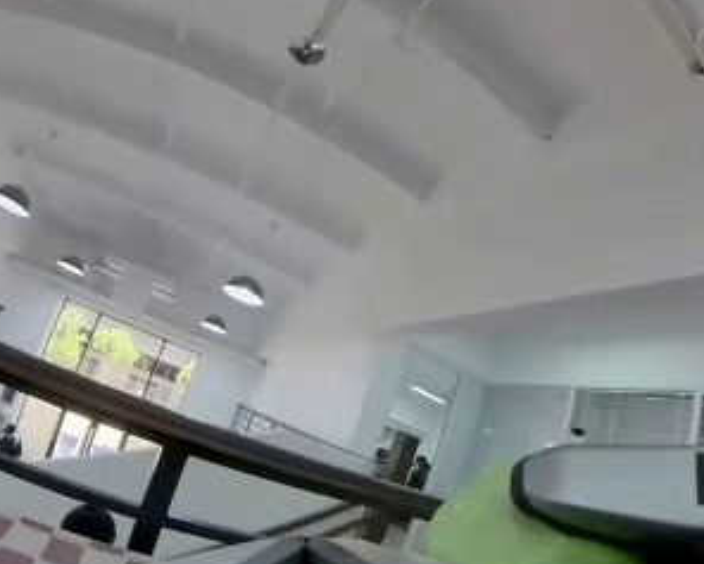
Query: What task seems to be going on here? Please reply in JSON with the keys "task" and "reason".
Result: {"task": "unclear", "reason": "the camera is tilted up toward the ceiling and no handling of objects is plain to see"}
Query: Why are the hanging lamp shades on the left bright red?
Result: They aren't red; the hanging lamp shades are dark grey or black on the outside.
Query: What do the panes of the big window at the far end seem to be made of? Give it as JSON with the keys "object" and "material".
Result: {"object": "window panes", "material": "glass"}
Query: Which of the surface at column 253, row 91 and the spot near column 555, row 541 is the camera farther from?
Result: the surface at column 253, row 91
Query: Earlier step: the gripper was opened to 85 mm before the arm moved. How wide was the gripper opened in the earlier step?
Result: 85 mm
